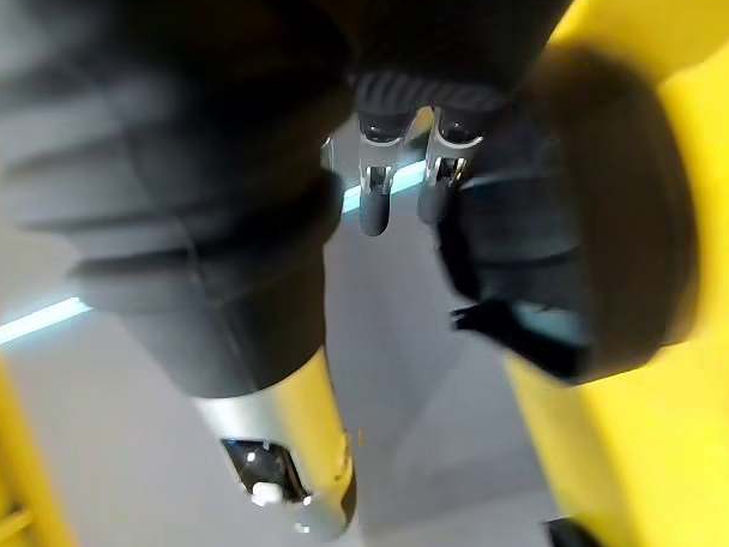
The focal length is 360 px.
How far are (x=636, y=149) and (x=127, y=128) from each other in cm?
20.8

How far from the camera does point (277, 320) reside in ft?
0.219

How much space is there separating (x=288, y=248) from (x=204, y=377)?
0.031 meters

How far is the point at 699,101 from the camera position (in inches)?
6.06

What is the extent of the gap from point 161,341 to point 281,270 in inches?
1.02

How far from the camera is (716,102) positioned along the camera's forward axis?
0.484 ft

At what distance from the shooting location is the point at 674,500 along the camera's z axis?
0.243 m

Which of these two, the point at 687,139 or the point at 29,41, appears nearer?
the point at 29,41

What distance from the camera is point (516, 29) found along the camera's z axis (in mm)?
80

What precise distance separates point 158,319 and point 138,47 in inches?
1.55

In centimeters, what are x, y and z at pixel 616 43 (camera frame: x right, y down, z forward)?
(12.0, -10.9, 18.2)

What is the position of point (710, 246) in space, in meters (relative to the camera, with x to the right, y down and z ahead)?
(0.155, -0.012, 0.168)

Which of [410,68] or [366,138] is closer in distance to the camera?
[410,68]

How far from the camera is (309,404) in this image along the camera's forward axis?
82 mm

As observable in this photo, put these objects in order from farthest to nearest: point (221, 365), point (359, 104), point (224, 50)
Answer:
point (359, 104)
point (221, 365)
point (224, 50)

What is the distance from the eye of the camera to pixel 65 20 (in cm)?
3.9

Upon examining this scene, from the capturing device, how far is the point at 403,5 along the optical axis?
7.0 centimetres

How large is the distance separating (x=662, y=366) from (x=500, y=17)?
0.231 metres

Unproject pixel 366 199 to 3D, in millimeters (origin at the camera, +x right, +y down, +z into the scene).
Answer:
(1, -38, 190)

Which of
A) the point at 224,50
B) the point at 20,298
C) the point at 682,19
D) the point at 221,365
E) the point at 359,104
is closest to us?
the point at 224,50

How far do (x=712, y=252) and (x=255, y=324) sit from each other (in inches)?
8.03

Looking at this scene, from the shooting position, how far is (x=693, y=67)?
152 millimetres

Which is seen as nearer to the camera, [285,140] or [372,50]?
[285,140]
